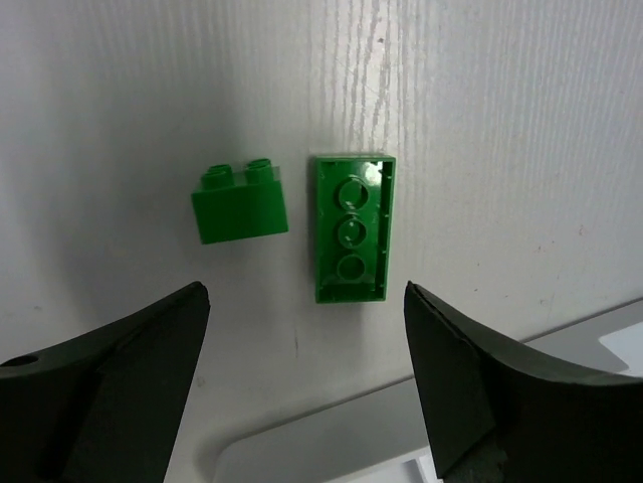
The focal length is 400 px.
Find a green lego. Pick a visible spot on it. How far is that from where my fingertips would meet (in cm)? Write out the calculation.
Where the fingertips would meet: pixel (305, 291), depth ≈ 14.9 cm
Green lego: pixel (354, 183), depth ≈ 16.1 cm
Ahead = object depth - fingertip depth = 16.1 - 14.9 = 1.2 cm
Right of the fingertips ≈ 1.9 cm
Down from the fingertips ≈ -4.3 cm
Total distance = sqrt(ahead^2 + right^2 + down^2) = sqrt(1.2^2 + 1.9^2 + (-4.3)^2) = 4.9 cm
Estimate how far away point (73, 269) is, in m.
0.170
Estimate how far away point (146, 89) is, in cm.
14.8
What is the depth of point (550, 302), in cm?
20.1
